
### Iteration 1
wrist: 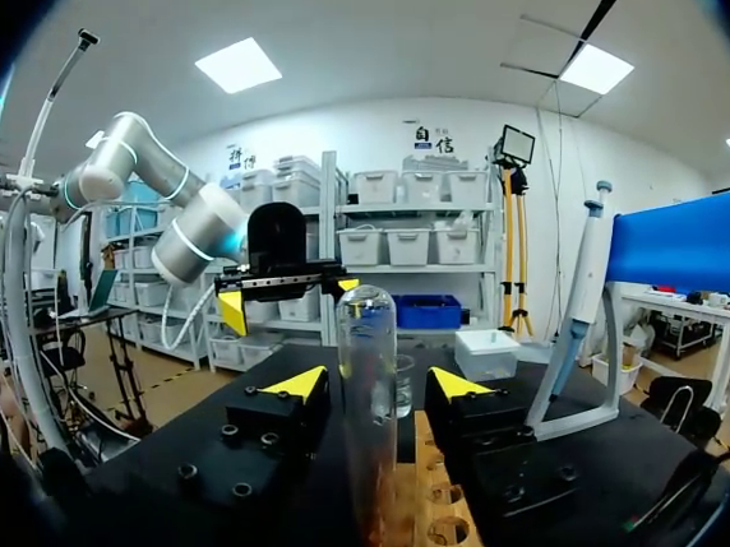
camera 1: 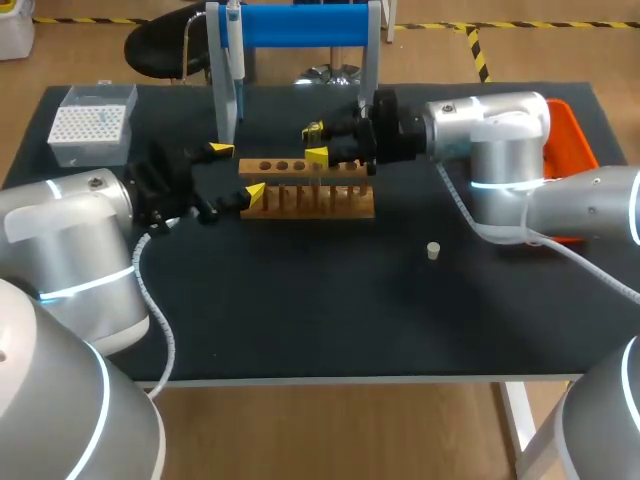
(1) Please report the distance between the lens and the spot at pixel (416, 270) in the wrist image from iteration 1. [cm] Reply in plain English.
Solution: I'd say 171 centimetres.

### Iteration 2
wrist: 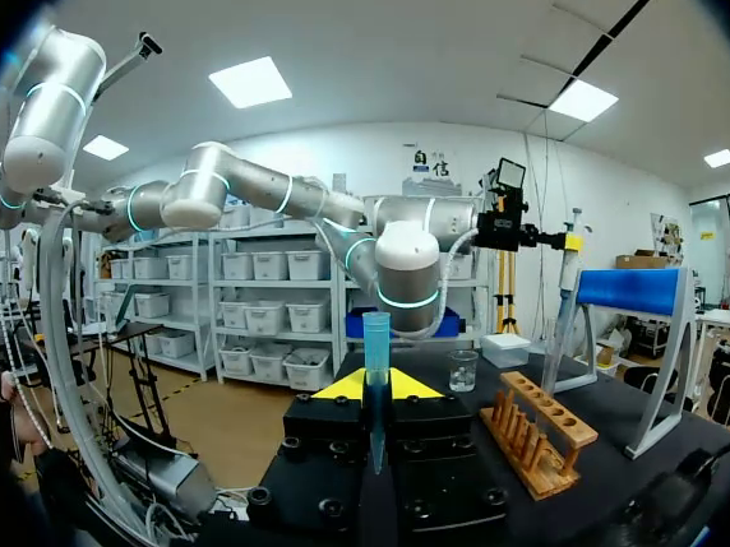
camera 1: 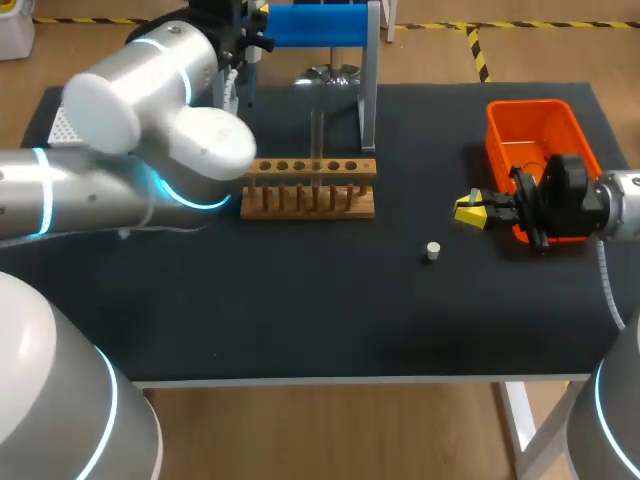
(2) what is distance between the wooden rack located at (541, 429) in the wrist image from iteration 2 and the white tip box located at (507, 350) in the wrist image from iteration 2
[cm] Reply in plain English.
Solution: It's about 36 centimetres.
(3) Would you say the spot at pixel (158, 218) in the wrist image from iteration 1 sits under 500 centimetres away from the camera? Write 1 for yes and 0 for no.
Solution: 1
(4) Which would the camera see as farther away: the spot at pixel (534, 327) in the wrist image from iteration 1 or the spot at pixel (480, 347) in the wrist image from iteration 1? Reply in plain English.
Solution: That would be the spot at pixel (534, 327) in the wrist image from iteration 1.
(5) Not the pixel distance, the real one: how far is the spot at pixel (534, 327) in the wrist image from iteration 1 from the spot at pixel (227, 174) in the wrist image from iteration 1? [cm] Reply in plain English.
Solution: Roughly 350 centimetres in a straight line.
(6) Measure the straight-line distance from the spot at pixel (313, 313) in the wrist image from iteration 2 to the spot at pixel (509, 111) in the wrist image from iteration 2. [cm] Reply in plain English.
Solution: That's roughly 269 centimetres.
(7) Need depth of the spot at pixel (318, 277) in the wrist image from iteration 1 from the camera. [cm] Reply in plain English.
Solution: The camera is 30 centimetres from the spot at pixel (318, 277) in the wrist image from iteration 1.
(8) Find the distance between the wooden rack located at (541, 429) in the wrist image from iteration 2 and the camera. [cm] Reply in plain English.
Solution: Roughly 29 centimetres from the viewpoint.
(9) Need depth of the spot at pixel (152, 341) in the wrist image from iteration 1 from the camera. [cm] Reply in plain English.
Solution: Its depth is about 228 centimetres.
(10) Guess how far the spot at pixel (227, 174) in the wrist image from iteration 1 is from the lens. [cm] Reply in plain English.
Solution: 257 centimetres, roughly.
